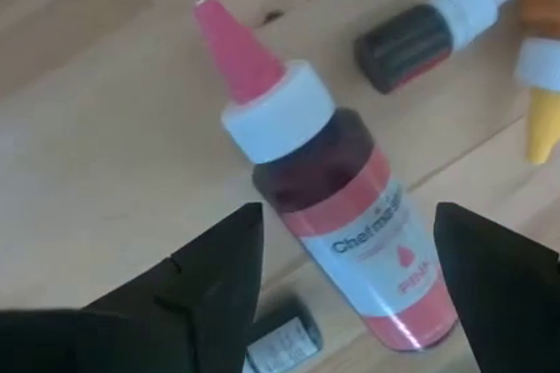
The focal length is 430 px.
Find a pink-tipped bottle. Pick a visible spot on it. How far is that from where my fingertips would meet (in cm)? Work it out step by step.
Where the fingertips would meet: at (351, 217), depth ≈ 10.9 cm
Pink-tipped bottle: at (330, 187), depth ≈ 10.8 cm
Forward = object depth - fingertip depth = 10.8 - 10.9 = -0.1 cm
Right of the fingertips ≈ -0.5 cm
Down from the fingertips ≈ -0.8 cm
Total distance = √(forward² + right² + down²) = √((-0.1)² + (-0.5)² + (-0.8)²) = 0.9 cm
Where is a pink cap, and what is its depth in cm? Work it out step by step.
Location: (251, 67)
Opposite edges: (212, 56), (255, 36)
Apparent span = √((255 - 212)² + (56 - 36)²) = 47 px
Physical span ≈ 1.2 cm
Depth = focal length × physical span / apparent span = 430 × 1.2 / 47 = 11.0 cm
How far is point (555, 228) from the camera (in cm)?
18.1
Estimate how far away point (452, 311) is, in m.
0.134
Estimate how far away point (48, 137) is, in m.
0.116
